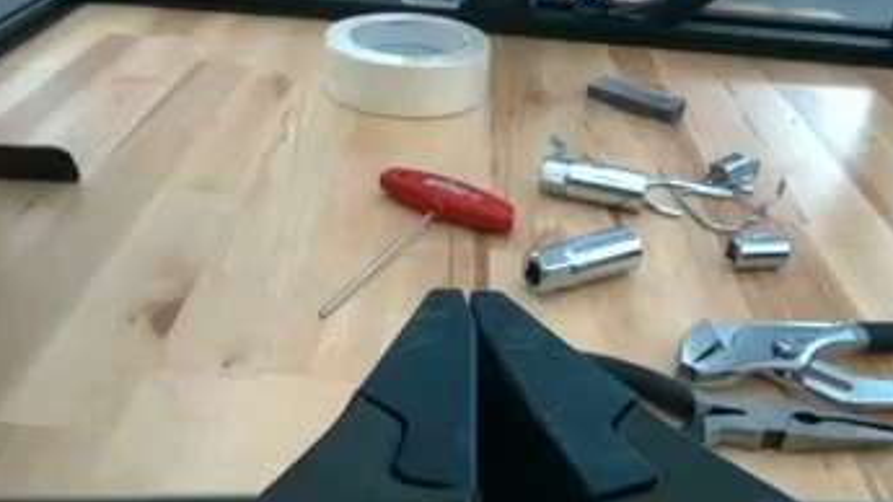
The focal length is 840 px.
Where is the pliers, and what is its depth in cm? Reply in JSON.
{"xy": [749, 425], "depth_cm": 30.4}
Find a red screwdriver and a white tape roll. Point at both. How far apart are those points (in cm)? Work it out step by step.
Red screwdriver: at (443, 197), depth ≈ 43.7 cm
White tape roll: at (405, 78), depth ≈ 54.7 cm
Gap in the image plane ≈ 7.9 cm
Depth gap = 54.7 − 43.7 = 11.0 cm
Straight-line distance = √(gap in the image plane² + depth gap²) = √(7.9² + 11.0²) = 13.5 cm
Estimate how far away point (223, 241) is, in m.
0.410
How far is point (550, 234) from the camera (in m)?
0.436
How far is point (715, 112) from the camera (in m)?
0.598
